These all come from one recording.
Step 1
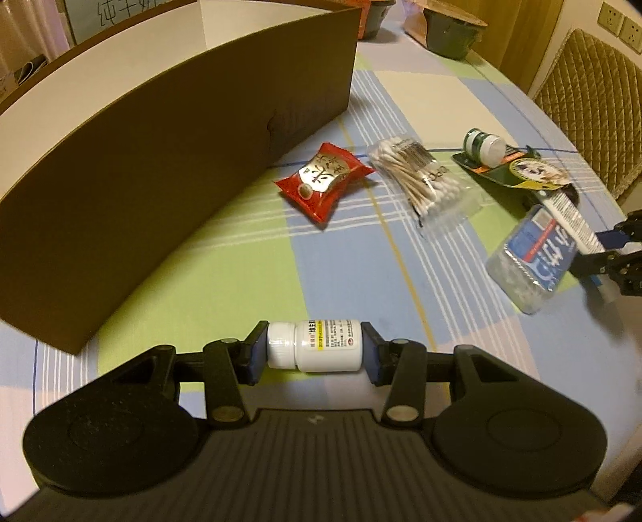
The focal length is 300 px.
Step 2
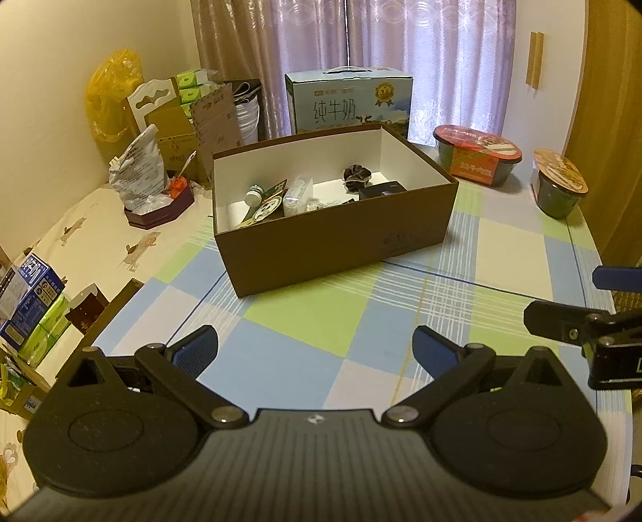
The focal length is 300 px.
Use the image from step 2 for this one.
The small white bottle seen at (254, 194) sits 52.9 cm from the camera.
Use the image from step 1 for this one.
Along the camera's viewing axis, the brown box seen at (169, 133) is 13.7 cm out.
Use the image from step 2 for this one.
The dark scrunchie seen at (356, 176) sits 55.8 cm from the camera.
